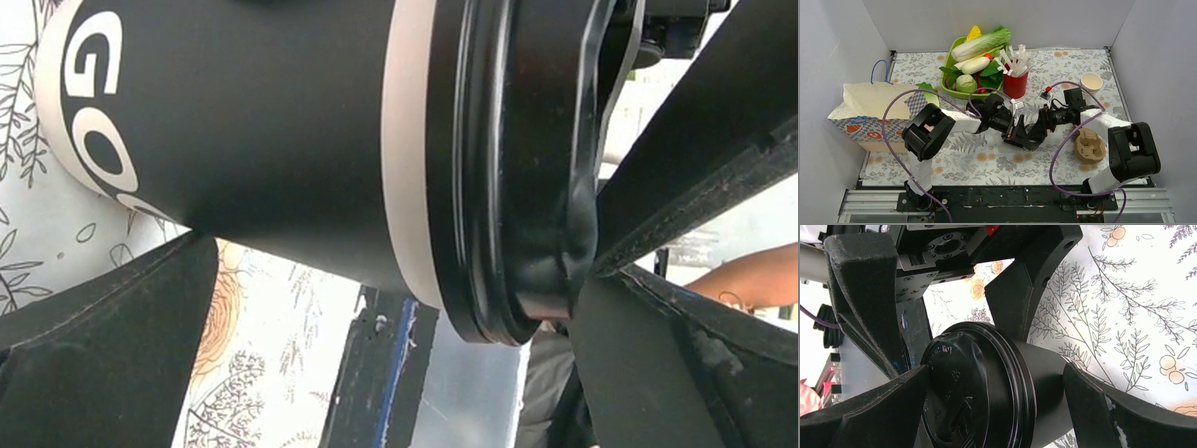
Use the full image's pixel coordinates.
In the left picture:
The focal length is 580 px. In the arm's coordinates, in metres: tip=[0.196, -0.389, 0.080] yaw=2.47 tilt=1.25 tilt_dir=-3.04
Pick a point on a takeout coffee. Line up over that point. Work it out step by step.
Takeout coffee: pixel (270, 97)
Where the gripper would land: (189, 217)
Error right in the image ≈ -0.053 m (as if seen from straight overhead; perspective puts the point's pixel right of the landing spot)
Error up in the image ≈ 0.038 m
Image right, in the arm's axes = (cos(yaw), sin(yaw)) = (cos(2.47), sin(2.47)) = (-0.783, 0.622)
Image up, in the arm's axes = (-sin(yaw), cos(yaw)) = (-0.622, -0.783)
Move = error right × image right + error up × image up = -0.053 × (-0.783, 0.622) + 0.038 × (-0.622, -0.783) = (0.018, -0.063) m
Goal = tip + move = (0.196, -0.389) + (0.018, -0.063) = (0.214, -0.452) m
Length of the move = √(0.018² + (-0.063)²) = 0.066 m
Lined up already (within 0.02 m)? 0.066 ≥ 0.02, so no
